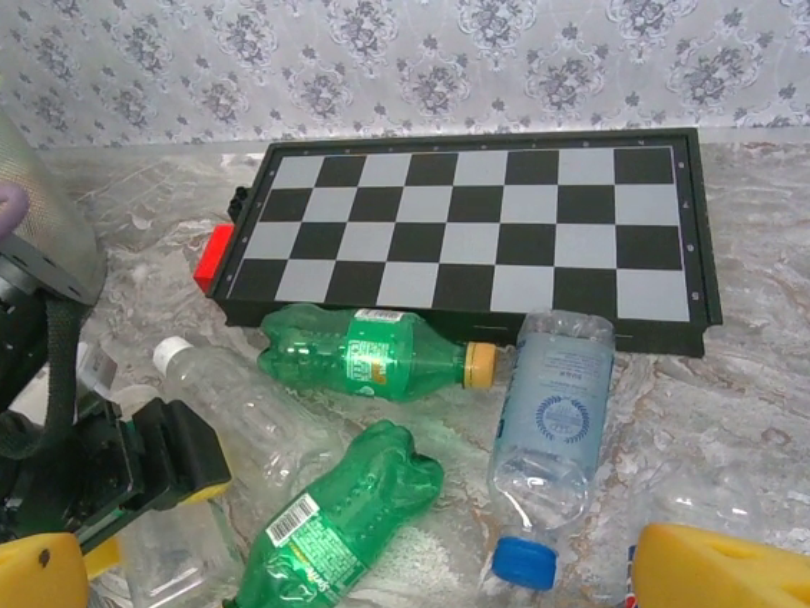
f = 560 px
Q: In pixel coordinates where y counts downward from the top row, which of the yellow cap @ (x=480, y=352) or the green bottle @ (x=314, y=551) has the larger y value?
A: The green bottle.
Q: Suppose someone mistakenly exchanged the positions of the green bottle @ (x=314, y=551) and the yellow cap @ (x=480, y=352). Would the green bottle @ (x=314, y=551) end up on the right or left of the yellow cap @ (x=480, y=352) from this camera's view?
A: Right.
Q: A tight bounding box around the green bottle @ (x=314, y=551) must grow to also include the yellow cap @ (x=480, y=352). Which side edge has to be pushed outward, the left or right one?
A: Right.
